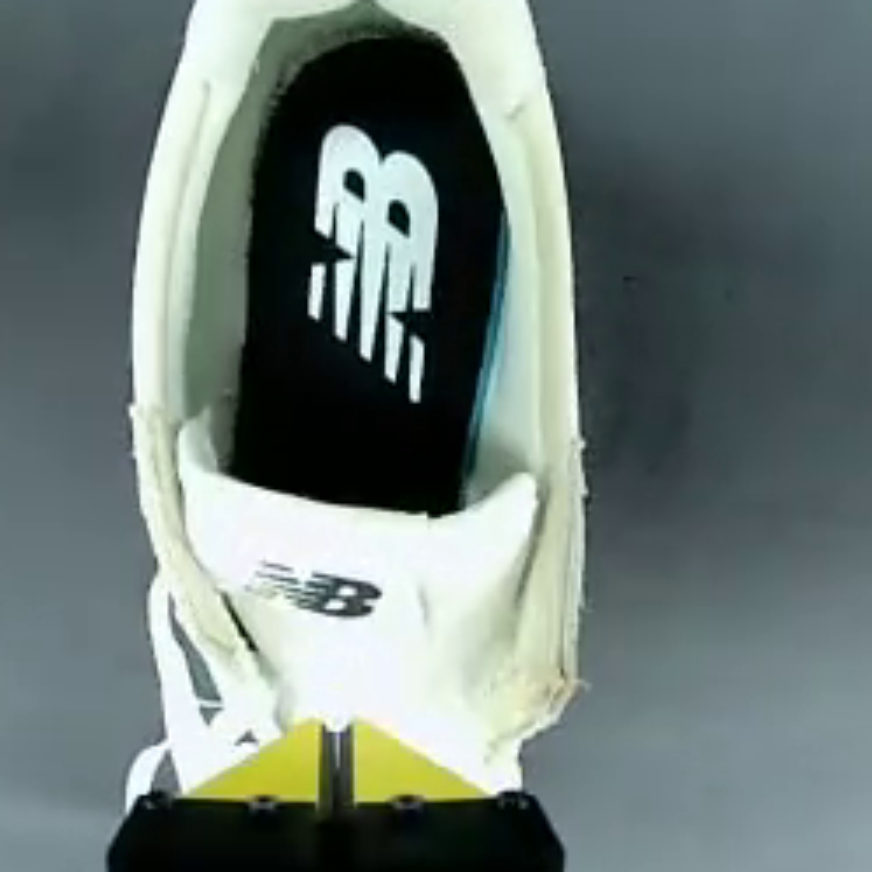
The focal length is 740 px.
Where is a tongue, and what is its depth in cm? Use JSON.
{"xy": [344, 607], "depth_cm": 11.3}
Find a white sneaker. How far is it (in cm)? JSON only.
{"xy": [351, 281], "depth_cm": 16.1}
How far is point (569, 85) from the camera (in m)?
0.181
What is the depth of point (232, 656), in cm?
12.1
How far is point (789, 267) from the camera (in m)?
0.193
